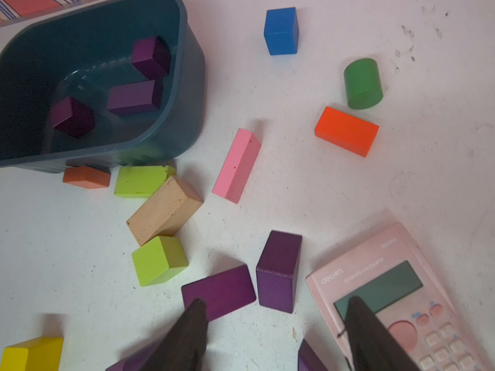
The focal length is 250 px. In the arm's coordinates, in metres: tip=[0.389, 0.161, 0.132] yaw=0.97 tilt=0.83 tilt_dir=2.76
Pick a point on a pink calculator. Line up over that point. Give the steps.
Pink calculator: pixel (430, 313)
Spot straight below the gripper: (306, 289)
Offset right in the picture ≈ 0.085 m
Offset up in the picture ≈ -0.012 m
Picture right, in the arm's axes = (cos(yaw), sin(yaw)) = (cos(0.97), sin(0.97)) = (0.565, 0.825)
Picture up, in the arm's axes = (-sin(yaw), cos(yaw)) = (-0.825, 0.565)
Move = offset right × picture right + offset up × picture up = 0.085 × (0.565, 0.825) + (-0.012) × (-0.825, 0.565) = (0.058, 0.063) m
New position = tip + move = (0.389, 0.161) + (0.058, 0.063) = (0.447, 0.224) m
Length of the move = √(0.058² + 0.063²) = 0.086 m
Lined up to begin with (within 0.02 m)? 0.086 ≥ 0.02, so no
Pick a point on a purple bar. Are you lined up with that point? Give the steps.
Purple bar: pixel (218, 291)
Spot straight below the gripper: (306, 289)
Offset right in the picture ≈ -0.070 m
Offset up in the picture ≈ -0.003 m
Picture right, in the arm's axes = (cos(yaw), sin(yaw)) = (cos(0.97), sin(0.97)) = (0.565, 0.825)
Picture up, in the arm's axes = (-sin(yaw), cos(yaw)) = (-0.825, 0.565)
Move = offset right × picture right + offset up × picture up = -0.070 × (0.565, 0.825) + (-0.003) × (-0.825, 0.565) = (-0.037, -0.059) m
New position = tip + move = (0.389, 0.161) + (-0.037, -0.059) = (0.352, 0.102) m
Length of the move = √((-0.037)² + (-0.059)²) = 0.070 m
Lined up (within 0.02 m)? 0.070 ≥ 0.02, so no
